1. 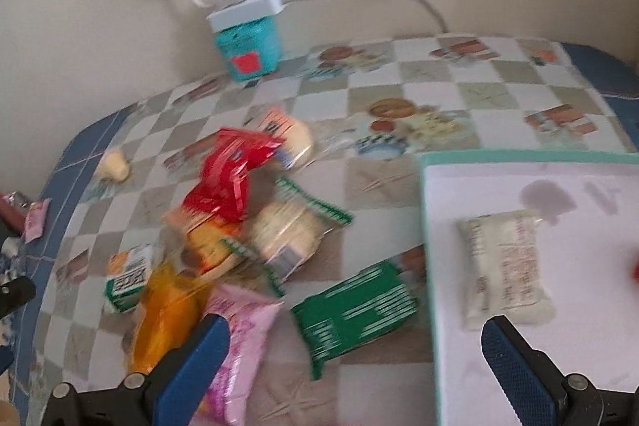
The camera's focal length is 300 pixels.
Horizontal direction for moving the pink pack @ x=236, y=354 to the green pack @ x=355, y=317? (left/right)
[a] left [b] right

b

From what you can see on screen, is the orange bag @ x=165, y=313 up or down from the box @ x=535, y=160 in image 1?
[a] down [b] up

a

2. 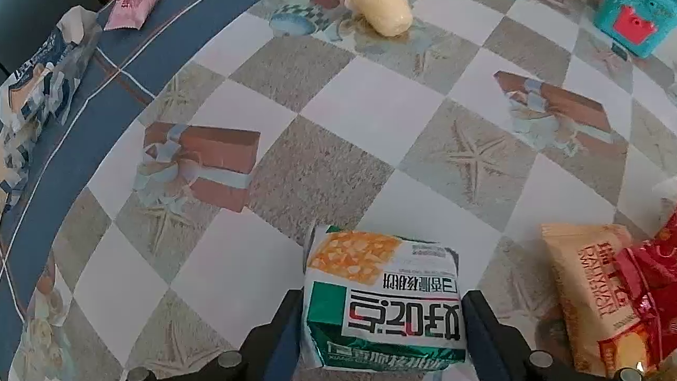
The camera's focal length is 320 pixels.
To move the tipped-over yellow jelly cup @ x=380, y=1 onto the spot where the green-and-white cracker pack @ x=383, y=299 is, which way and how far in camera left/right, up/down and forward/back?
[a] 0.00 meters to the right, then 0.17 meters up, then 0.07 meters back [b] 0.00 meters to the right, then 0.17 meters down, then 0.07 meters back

b

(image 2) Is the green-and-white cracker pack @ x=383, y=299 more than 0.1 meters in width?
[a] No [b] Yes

a

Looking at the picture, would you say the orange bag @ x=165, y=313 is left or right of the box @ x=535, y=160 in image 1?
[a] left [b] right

a

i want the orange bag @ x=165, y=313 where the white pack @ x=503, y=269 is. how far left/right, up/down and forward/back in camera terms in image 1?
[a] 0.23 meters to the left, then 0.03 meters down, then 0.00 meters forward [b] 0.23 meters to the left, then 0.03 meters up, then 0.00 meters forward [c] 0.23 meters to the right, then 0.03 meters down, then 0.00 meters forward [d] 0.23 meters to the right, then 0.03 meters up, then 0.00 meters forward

d

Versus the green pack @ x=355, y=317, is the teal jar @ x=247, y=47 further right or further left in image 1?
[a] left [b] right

a

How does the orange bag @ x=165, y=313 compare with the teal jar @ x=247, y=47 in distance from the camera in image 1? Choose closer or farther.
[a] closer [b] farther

a

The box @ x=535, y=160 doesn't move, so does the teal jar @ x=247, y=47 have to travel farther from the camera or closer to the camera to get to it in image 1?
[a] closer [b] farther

a

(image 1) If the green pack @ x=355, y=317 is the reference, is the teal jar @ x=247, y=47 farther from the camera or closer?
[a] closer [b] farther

b

